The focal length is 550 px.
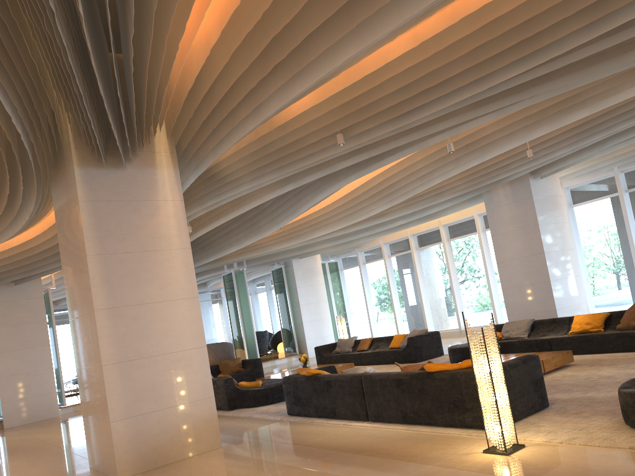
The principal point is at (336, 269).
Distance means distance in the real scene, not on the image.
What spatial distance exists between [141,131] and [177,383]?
3.05 m

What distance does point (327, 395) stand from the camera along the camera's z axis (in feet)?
23.7

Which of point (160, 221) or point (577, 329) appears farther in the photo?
point (577, 329)

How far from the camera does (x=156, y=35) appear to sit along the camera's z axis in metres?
4.98

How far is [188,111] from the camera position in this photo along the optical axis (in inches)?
246

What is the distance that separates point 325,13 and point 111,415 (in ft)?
15.3

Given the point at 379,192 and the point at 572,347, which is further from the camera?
the point at 379,192

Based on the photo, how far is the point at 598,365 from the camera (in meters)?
7.67

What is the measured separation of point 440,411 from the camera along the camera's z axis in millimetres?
5690

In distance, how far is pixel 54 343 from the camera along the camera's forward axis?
1487cm

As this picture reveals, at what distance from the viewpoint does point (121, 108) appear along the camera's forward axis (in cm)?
522

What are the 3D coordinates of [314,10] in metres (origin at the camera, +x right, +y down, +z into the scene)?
(-0.18, -2.09, 4.44)

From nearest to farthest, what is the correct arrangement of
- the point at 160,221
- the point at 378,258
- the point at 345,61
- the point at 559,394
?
the point at 345,61 → the point at 559,394 → the point at 160,221 → the point at 378,258

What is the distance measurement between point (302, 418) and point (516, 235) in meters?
7.06

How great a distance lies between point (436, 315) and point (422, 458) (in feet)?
44.0

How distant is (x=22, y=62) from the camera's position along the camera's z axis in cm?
469

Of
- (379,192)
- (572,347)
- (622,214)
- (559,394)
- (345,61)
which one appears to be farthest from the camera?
(622,214)

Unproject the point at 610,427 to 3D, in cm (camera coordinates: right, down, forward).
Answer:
(233, 134, 467)

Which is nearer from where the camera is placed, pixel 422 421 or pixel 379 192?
pixel 422 421

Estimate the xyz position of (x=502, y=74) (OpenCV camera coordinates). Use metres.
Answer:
(1.77, -2.09, 5.88)

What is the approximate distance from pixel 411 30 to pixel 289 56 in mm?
1305

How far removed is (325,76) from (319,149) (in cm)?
226

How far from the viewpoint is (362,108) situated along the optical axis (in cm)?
678
